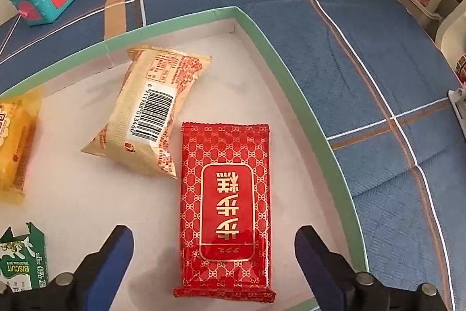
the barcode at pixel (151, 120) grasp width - 1.8 cm.
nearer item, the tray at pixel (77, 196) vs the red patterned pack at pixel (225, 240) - The red patterned pack.
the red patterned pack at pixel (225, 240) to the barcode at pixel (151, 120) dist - 8.3 cm.
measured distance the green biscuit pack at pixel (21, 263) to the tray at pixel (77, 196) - 6.9 cm.
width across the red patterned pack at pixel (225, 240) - 5.4 cm.
